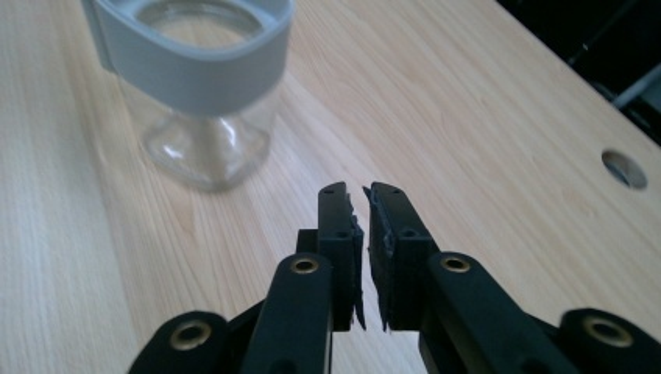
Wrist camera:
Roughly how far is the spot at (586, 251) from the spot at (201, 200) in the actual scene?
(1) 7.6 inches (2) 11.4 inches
(2)
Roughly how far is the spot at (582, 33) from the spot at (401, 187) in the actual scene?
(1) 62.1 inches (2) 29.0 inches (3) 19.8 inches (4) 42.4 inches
(1)
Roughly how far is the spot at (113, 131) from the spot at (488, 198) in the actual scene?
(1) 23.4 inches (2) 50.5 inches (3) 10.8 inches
(3)
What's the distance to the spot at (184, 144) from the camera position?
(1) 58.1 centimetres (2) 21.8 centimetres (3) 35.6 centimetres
(2)
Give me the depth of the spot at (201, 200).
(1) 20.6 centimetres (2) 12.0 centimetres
(1)
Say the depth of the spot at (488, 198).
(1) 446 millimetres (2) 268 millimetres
(2)
